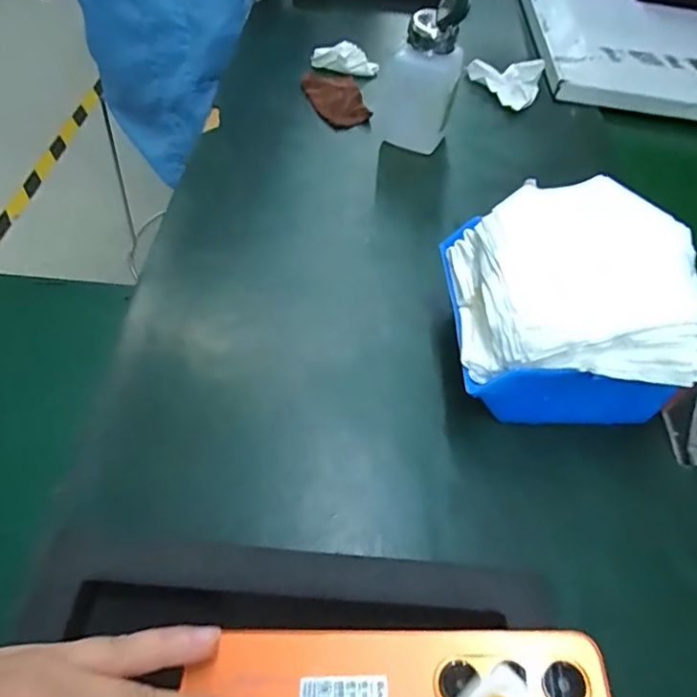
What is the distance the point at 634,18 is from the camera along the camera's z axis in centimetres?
71.9

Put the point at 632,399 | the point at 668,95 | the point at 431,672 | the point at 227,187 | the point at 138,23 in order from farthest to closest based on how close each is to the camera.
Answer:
the point at 138,23
the point at 668,95
the point at 227,187
the point at 632,399
the point at 431,672

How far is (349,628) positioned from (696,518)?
0.205 metres

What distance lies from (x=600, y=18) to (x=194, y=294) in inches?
25.33

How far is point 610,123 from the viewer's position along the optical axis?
1.958 feet

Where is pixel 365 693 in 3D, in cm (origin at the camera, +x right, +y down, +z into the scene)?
(0.7, 13.7, 23.1)

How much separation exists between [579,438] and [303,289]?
212 millimetres

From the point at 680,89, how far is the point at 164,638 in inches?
27.60

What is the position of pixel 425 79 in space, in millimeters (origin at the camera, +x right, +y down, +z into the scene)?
(65, -225, 472)

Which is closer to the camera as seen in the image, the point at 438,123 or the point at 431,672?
the point at 431,672

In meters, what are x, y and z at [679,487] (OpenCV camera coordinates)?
(0.191, 0.080, 0.328)

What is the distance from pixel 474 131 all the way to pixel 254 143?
21.3 centimetres

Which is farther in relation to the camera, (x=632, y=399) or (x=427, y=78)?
(x=427, y=78)

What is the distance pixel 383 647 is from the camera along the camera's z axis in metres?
0.241

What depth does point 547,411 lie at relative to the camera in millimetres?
336

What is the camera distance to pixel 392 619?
0.810 ft

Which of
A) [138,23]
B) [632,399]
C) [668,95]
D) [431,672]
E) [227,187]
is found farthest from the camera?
[138,23]

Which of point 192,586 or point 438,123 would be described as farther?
point 438,123

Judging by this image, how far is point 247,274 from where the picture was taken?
415 mm

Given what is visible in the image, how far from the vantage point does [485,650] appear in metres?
0.236

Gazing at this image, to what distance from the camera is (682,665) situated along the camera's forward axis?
10.21 inches

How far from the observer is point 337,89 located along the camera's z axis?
567 millimetres

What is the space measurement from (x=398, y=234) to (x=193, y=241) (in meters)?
0.160
